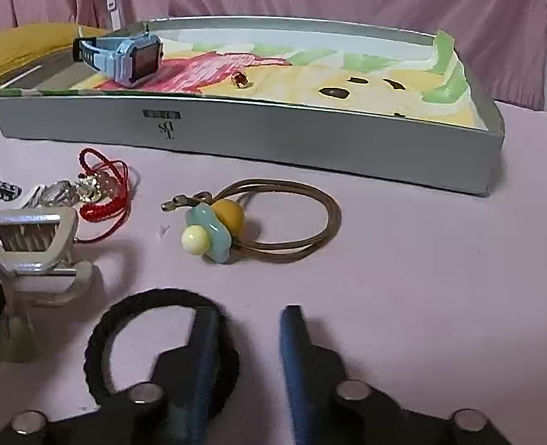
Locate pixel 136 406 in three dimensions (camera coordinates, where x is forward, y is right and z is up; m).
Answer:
(0.069, -0.027, -0.037)

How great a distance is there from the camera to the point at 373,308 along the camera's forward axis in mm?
137

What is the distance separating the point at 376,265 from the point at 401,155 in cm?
6.2

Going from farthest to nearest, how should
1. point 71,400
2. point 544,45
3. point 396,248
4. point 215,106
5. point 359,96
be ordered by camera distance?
point 544,45 > point 359,96 > point 215,106 > point 396,248 > point 71,400

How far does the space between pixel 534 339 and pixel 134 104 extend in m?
0.23

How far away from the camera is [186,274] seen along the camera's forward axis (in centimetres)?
15.0

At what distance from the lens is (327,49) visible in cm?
37.9

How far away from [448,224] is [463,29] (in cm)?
113.5

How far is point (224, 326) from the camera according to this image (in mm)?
129

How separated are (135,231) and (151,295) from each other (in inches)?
1.66

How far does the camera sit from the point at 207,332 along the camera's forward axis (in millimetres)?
100

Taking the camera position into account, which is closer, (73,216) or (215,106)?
(73,216)

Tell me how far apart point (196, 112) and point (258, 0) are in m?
1.16

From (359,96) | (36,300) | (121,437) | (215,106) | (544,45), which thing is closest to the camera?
(121,437)

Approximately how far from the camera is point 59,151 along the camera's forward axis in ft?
0.75

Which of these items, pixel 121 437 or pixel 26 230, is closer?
pixel 121 437

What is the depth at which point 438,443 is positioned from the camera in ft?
0.22

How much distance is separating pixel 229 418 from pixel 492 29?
1.28 meters

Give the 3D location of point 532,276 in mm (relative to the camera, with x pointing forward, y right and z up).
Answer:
(144, 117, -24)

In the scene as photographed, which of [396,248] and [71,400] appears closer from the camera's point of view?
[71,400]

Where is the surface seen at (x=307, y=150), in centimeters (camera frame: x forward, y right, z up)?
(19.5, 1.8, 3.6)

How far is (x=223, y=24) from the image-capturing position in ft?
1.30

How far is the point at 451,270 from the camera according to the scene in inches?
5.90
